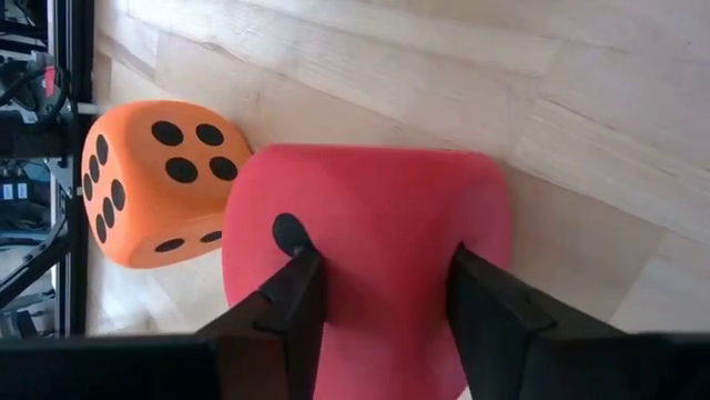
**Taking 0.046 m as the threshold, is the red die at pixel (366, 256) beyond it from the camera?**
Yes

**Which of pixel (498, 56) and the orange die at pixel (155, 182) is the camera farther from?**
It's the orange die at pixel (155, 182).

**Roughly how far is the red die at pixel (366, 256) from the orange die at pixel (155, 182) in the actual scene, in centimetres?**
My estimate is 13.8 cm.

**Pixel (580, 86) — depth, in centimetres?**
Around 11.1 cm.

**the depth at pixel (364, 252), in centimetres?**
Estimated at 8.5 cm.

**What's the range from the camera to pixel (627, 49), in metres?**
Around 0.103 m.

